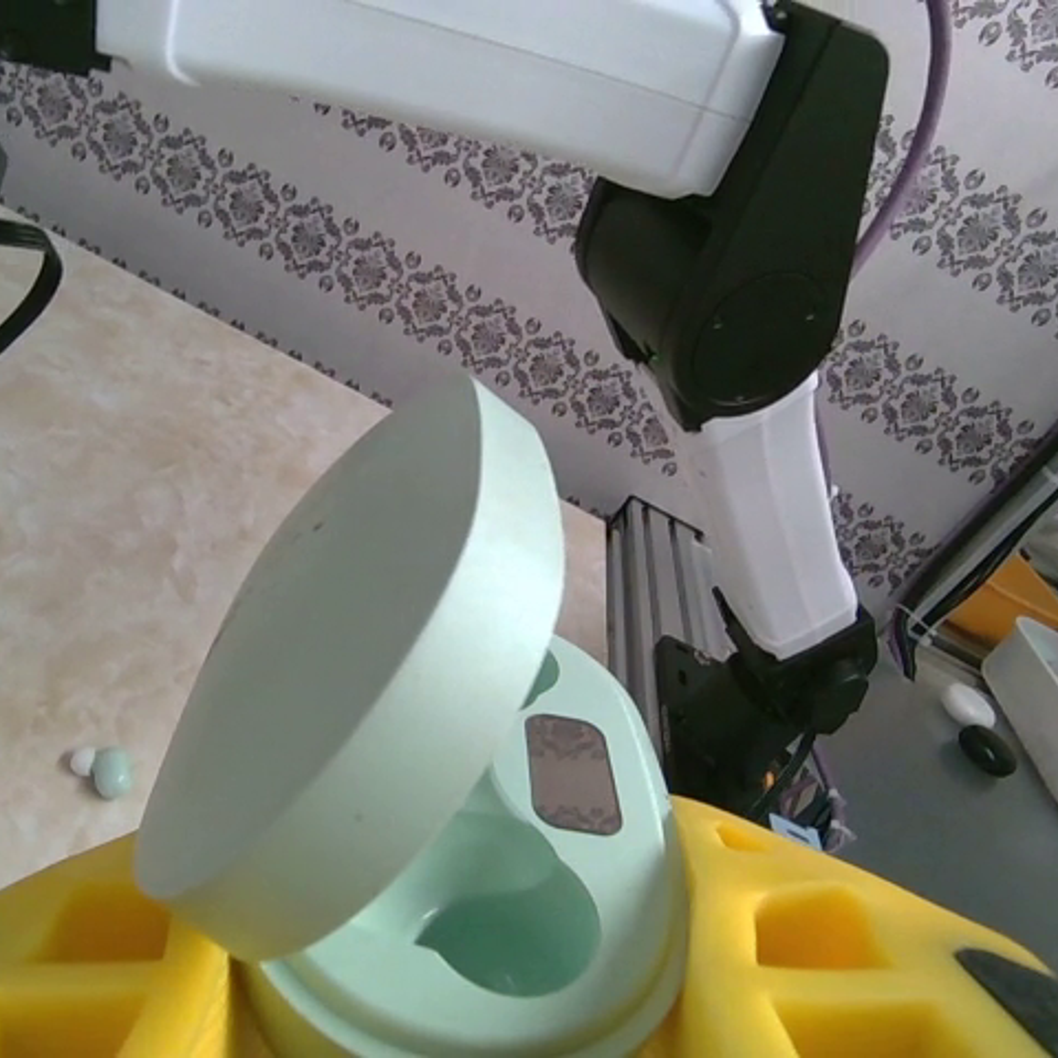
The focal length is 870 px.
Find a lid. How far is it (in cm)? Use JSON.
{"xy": [364, 682], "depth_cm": 5.9}
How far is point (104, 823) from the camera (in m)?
0.346
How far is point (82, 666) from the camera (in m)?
0.398
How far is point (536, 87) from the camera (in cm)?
23.5
